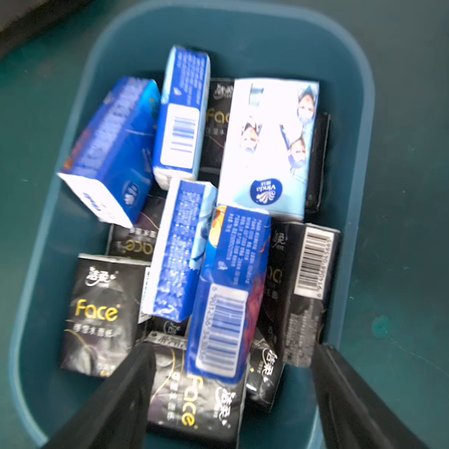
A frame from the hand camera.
### Where does the pocket tissues lie, in mm, relative to the point between the gripper's closed fingertips? Use camera axes x right, y down, z forward.
(26, -93, 53)

